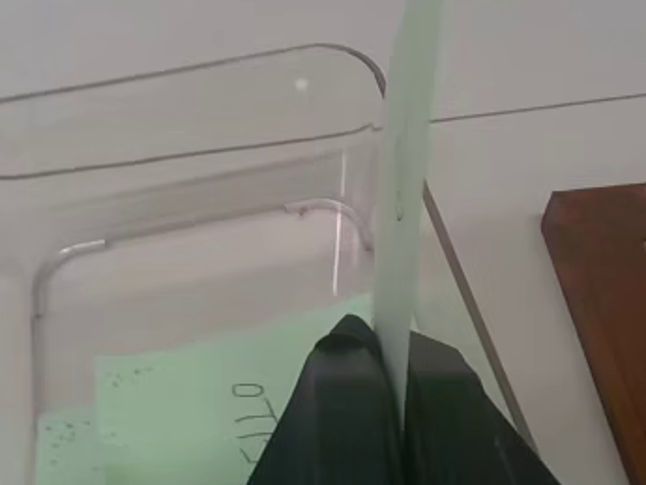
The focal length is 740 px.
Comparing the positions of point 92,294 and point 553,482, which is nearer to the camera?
point 553,482

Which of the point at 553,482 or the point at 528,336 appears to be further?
the point at 528,336

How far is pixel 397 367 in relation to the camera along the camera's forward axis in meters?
0.081

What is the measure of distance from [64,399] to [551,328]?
0.125 m

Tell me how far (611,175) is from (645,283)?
0.045m

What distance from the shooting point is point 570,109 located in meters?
0.247

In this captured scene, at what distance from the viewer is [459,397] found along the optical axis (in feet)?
0.247

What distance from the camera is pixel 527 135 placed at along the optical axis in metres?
0.239

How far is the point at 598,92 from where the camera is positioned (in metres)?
0.252

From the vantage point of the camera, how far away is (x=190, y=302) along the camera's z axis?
20.0 centimetres

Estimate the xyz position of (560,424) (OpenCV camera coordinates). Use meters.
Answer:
(0.058, 0.044, 0.177)

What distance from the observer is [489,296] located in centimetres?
20.1

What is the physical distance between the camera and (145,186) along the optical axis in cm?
22.6

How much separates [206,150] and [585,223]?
0.116 meters

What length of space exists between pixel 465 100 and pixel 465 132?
15 mm

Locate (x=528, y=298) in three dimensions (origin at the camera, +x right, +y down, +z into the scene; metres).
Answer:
(0.055, 0.015, 0.199)

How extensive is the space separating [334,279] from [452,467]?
0.140 m

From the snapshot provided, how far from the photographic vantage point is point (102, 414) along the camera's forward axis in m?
0.166

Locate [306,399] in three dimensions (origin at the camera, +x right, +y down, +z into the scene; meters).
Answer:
(-0.002, 0.016, 0.076)

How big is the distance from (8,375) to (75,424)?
1.09 inches
